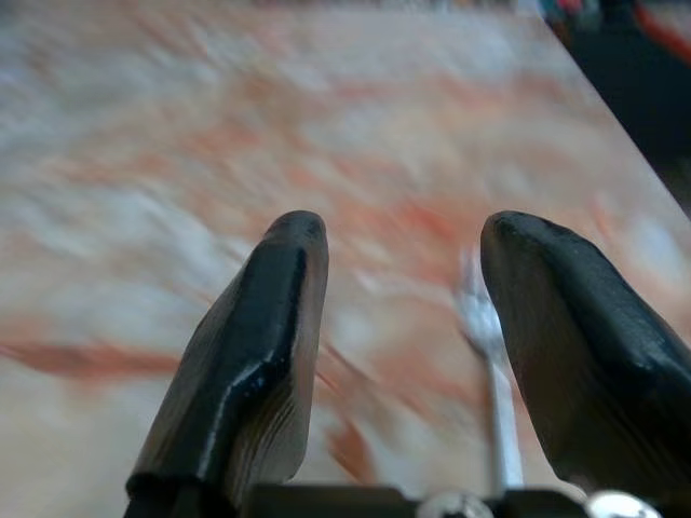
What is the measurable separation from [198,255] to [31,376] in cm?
9.3

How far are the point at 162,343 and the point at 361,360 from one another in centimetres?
9.0

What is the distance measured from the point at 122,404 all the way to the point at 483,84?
1.426 ft

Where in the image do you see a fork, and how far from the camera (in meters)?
(485, 355), 0.187 meters

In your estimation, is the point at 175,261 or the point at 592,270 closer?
the point at 592,270

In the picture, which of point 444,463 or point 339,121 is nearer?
point 444,463

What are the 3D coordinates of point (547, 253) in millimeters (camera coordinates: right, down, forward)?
(34, 0, 71)

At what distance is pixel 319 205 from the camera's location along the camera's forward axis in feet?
0.914

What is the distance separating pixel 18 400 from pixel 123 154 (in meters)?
0.219

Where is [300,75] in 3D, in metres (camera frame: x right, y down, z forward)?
(-0.047, -0.198, 0.479)

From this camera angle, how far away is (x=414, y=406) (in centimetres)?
16.9

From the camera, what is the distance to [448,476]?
0.485 feet

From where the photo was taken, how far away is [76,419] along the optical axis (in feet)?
0.549

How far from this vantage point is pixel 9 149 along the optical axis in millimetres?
353

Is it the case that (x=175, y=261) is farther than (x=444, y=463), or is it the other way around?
(x=175, y=261)

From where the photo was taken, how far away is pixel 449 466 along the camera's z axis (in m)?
0.151

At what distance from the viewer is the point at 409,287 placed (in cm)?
21.9

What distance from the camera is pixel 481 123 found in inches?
14.74
